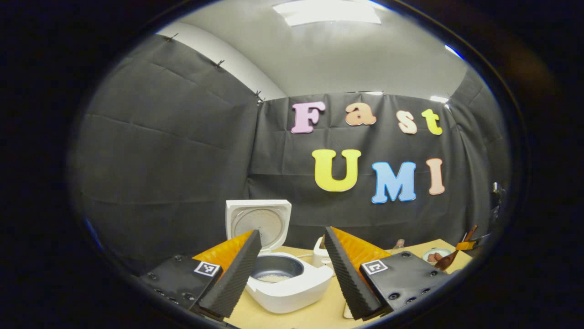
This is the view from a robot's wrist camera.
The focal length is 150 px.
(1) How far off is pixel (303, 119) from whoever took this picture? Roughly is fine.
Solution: 1233 mm
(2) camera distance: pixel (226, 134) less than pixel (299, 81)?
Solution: Yes
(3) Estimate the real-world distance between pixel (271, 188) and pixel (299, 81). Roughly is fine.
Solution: 2975 mm
